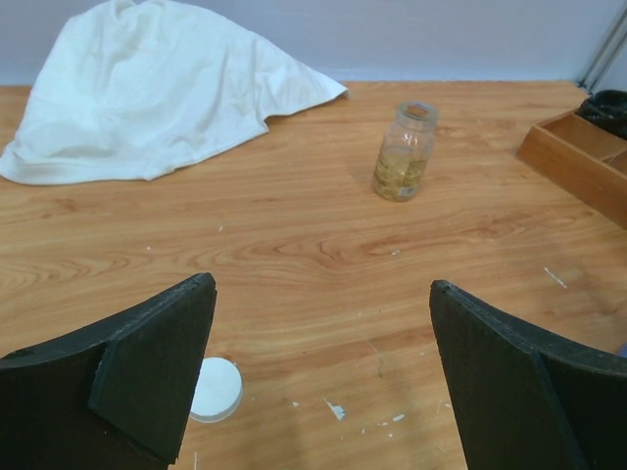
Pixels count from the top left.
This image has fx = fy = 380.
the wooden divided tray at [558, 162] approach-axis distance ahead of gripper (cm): 29.5
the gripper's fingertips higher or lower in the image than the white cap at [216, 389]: higher
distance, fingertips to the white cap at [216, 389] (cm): 14.2
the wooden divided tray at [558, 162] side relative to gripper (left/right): right
